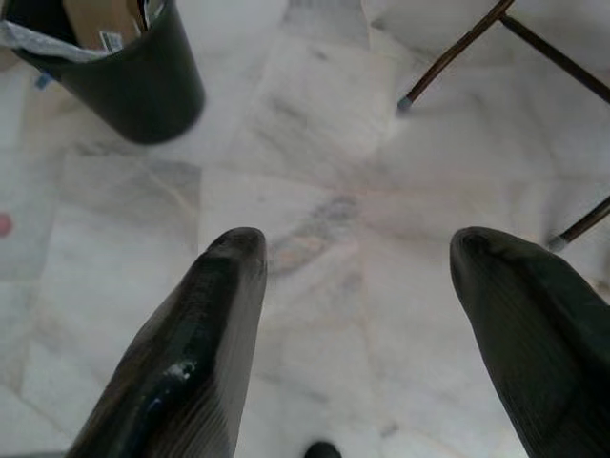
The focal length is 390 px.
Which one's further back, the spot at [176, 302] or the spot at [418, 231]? The spot at [418, 231].
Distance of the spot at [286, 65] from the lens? About 35.4 inches.
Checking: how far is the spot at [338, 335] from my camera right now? About 27.0 inches.
